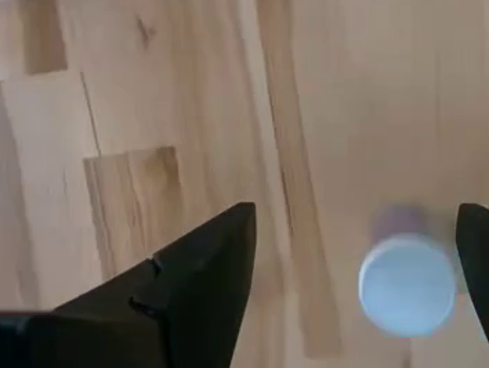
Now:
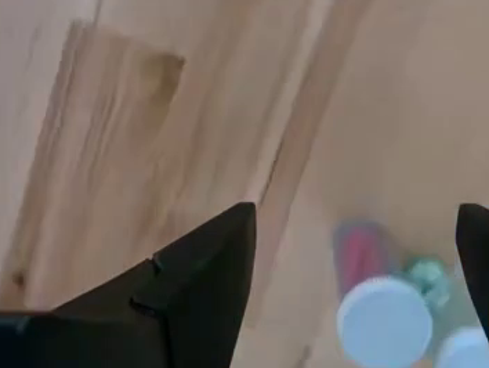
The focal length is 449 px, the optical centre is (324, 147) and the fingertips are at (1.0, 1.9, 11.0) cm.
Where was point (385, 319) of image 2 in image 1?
[403, 277]
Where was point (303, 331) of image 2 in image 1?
[397, 344]
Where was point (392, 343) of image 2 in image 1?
[417, 302]
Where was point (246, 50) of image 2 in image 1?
[215, 114]
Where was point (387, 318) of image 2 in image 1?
[405, 276]
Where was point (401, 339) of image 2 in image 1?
[425, 296]
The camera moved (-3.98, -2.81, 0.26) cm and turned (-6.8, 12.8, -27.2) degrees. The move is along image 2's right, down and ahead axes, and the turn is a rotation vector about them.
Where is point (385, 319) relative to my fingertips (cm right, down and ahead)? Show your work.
Same point in image 1: (403, 277)
Lens distortion: small
Corrected for the turn = (403, 277) rotated by (6.8, -12.8, 27.2) degrees = (251, 220)
Parallax in x = 251 − 385 = -134 px
Pixels from centre = 251 − 324 = -73 px
Depth = (focal length × move right − pixels from centre × move ahead) / parallax = (449 × (-3.98) − (-73) × 0.26) / (-134) = (-1787.02 − (-18.98)) / (-134) = -1768.04 / (-134) = 13.2 cm
Right of the camera = (x − centre x) × depth / focal length = (385 − 324) × 13.2 / 449 = 1.8 cm
Down from the camera = (y − centre y) × depth / focal length = (319 − 147) × 13.2 / 449 = 5.1 cm
From the fingertips = (right, down, depth) − fingertips = (1.8, 5.1, 13.2) − (1.0, 1.9, 11.0) = (0.8, 3.2, 2.2) cm
Between the fingers? no
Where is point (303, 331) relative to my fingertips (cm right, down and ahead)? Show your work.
Same point in image 1: (397, 344)
Lens distortion: small
Corrected for the turn = (397, 344) rotated by (6.8, -12.8, 27.2) degrees = (216, 275)
Parallax in x = 216 − 303 = -87 px
Pixels from centre = 216 − 324 = -108 px
Depth = (focal length × move right − pixels from centre × move ahead) / parallax = (449 × (-3.98) − (-108) × 0.26) / (-87) = (-1787.02 − (-28.08)) / (-87) = -1758.94 / (-87) = 20.2 cm
Right of the camera = (x − centre x) × depth / focal length = (303 − 324) × 20.2 / 449 = -0.9 cm
Down from the camera = (y − centre y) × depth / focal length = (331 − 147) × 20.2 / 449 = 8.3 cm
From the fingertips = (right, down, depth) − fingertips = (-0.9, 8.3, 20.2) − (1.0, 1.9, 11.0) = (-1.9, 6.4, 9.2) cm
Between the fingers? no
